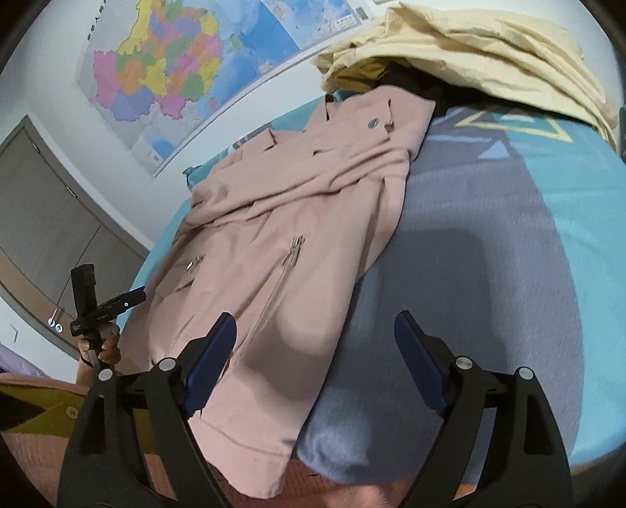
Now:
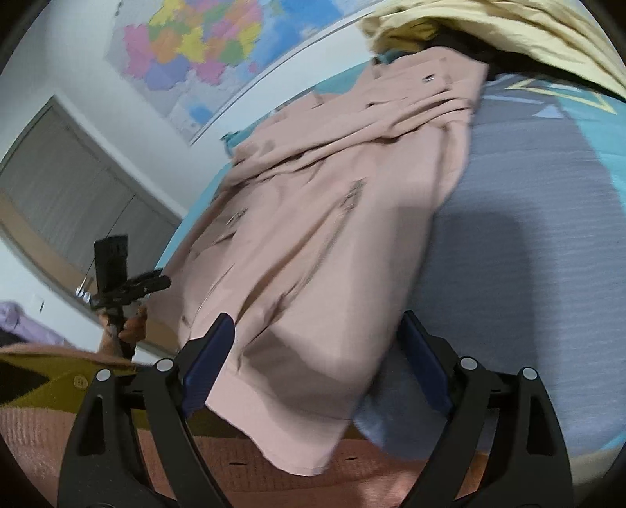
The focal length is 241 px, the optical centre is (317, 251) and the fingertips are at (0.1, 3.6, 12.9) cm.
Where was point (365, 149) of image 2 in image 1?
[308, 202]
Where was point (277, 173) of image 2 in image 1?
[230, 221]
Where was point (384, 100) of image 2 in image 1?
[330, 147]
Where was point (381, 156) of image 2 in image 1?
[322, 211]
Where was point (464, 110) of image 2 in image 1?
[402, 161]
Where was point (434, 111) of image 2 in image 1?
[373, 164]
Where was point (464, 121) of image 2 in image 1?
[401, 174]
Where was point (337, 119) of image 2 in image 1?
[285, 168]
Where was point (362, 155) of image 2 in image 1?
[305, 209]
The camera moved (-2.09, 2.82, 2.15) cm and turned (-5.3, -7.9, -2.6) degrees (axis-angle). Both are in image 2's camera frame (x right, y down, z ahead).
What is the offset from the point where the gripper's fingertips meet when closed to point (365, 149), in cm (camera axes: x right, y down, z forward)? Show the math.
Match in image 1: (308, 202)
Lens distortion: too large to triangulate
Depth ~ 21.8 cm
Right of the camera ~ 4.7 cm
Down from the camera ~ -10.1 cm
From the fingertips = (right, down, depth) - fingertips = (4.7, -10.1, 21.8) - (0.1, 3.6, 12.9) = (4.6, -13.7, 8.9) cm
Would the fingertips close on that exact spot? no
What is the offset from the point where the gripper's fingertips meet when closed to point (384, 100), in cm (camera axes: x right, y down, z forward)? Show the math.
Match in image 1: (330, 147)
Lens distortion: too large to triangulate
Depth ~ 22.3 cm
Right of the camera ~ 7.5 cm
Down from the camera ~ -16.9 cm
From the fingertips = (right, down, depth) - fingertips = (7.5, -16.9, 22.3) - (0.1, 3.6, 12.9) = (7.4, -20.5, 9.4) cm
Would the fingertips close on that exact spot? no
